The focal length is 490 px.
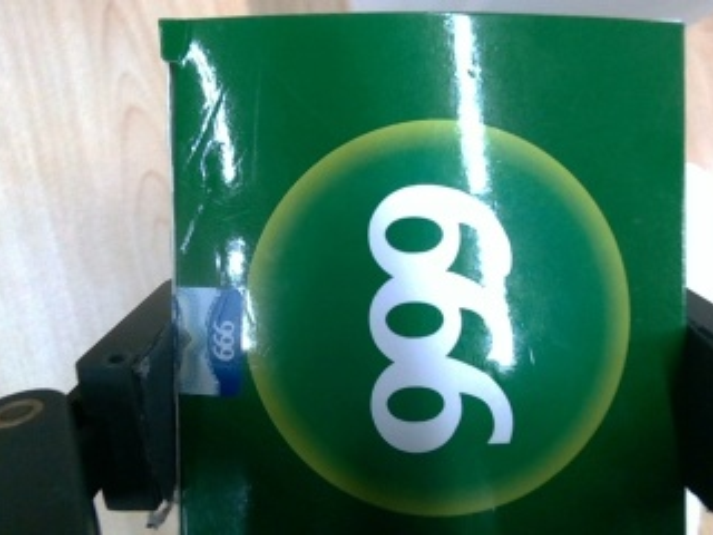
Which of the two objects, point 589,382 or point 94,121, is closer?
point 589,382

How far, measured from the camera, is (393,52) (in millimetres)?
66

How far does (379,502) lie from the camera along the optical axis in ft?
0.24

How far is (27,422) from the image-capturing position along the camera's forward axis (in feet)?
0.20

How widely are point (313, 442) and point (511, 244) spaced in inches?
1.62

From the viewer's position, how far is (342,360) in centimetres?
7.1

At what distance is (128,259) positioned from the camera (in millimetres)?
220

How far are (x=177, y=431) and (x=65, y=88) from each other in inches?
7.99

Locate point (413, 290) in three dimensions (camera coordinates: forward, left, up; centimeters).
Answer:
(6.9, -0.8, -0.3)

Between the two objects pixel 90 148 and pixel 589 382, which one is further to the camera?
pixel 90 148

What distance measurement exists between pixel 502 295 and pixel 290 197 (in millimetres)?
33

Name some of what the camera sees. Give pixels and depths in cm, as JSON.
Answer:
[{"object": "small blue-and-white sticker", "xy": [210, 339], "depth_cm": 7.2}, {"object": "green box", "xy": [428, 277], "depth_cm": 6.9}]

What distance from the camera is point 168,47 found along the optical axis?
0.07 meters

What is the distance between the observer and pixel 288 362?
0.233 ft

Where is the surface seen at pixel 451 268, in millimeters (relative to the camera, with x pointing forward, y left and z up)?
(69, -14, 0)

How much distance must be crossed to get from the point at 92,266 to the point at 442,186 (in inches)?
7.86

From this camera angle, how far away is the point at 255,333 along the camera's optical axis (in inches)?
2.79
